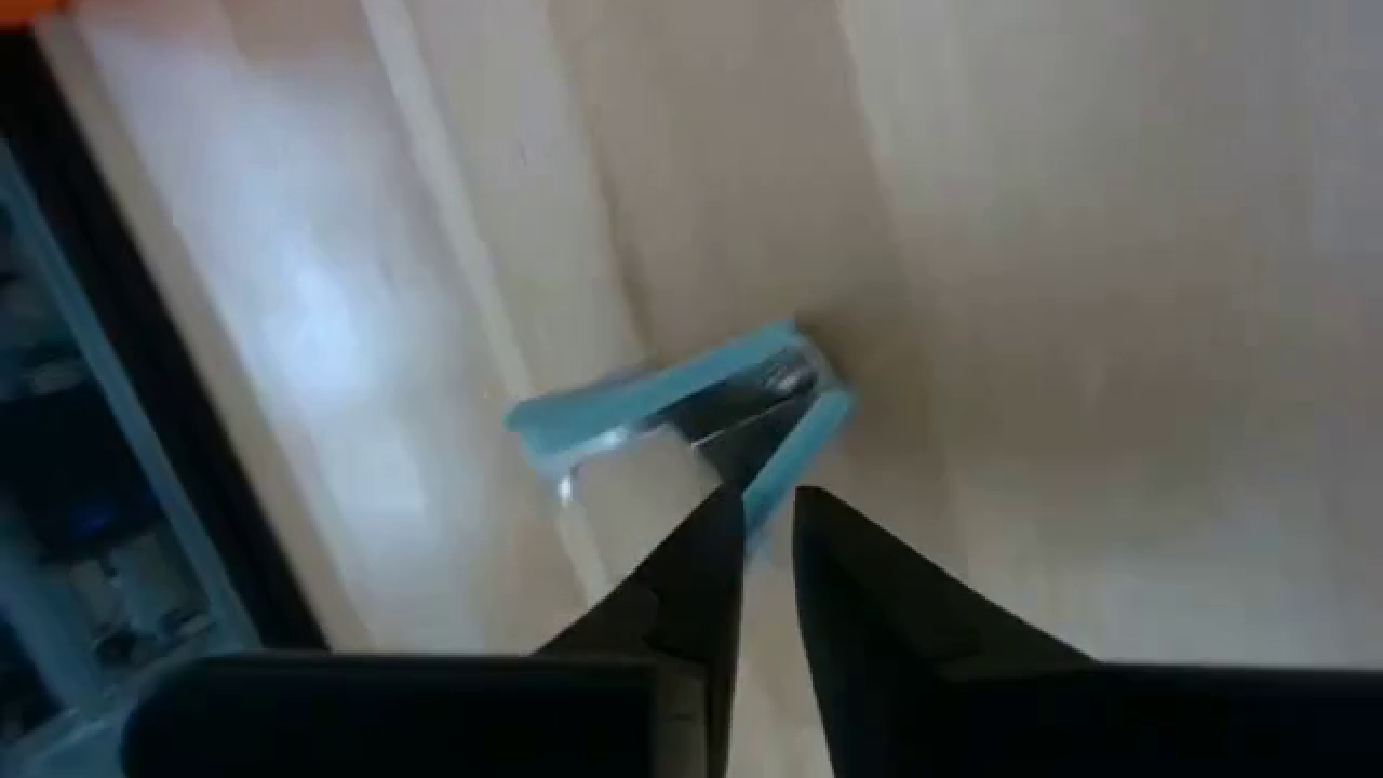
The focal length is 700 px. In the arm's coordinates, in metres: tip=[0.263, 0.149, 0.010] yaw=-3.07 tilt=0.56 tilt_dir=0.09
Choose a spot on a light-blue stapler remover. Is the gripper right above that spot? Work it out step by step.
Light-blue stapler remover: at (675, 411)
Where the gripper would land: (809, 473)
Error right in the image ~ -0.020 m
Error up in the image ~ 0.012 m
Image right, in the arm's axes = (cos(yaw), sin(yaw)) = (cos(-3.07), sin(-3.07)) = (-0.997, -0.072)
Image up, in the arm's axes = (-sin(yaw), cos(yaw)) = (0.072, -0.997)
Move = error right * image right + error up * image up = -0.020 * (-0.997, -0.072) + 0.012 * (0.072, -0.997) = (0.021, -0.011) m
Target = tip + move = (0.263, 0.149) + (0.021, -0.011) = (0.284, 0.138) m
Distance to move = sqrt(0.021**2 + (-0.011)**2) = 0.024 m
Lined up (within 0.02 m)? 0.024 >= 0.02, so no
